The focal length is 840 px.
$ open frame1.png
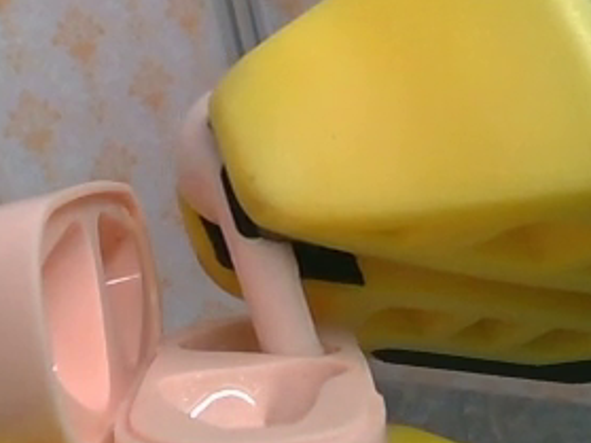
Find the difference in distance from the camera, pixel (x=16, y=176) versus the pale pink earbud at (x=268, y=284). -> Pixel (x=16, y=176) is 0.590 meters farther back.
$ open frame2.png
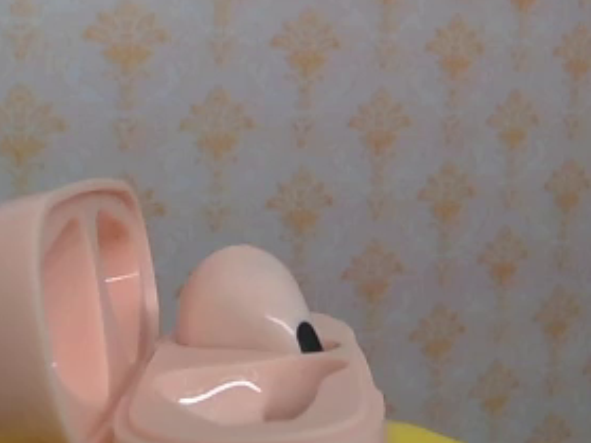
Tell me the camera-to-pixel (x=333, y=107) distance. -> Depth: 0.655 meters.
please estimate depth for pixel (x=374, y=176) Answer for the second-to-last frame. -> I'd estimate 0.074 meters.
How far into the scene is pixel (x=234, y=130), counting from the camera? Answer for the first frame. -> Around 0.078 meters.
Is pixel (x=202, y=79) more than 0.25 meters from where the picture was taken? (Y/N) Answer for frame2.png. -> Y.
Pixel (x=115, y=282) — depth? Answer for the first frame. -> Roughly 0.085 meters.
